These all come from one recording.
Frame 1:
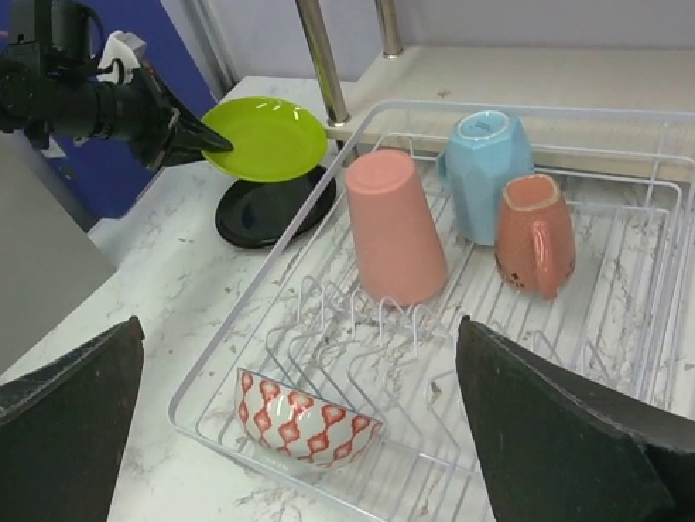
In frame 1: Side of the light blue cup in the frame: right.
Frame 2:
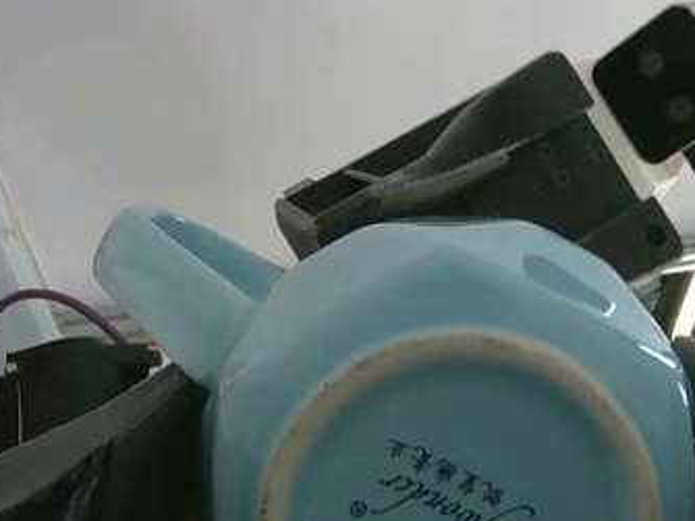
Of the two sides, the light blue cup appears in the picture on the right.
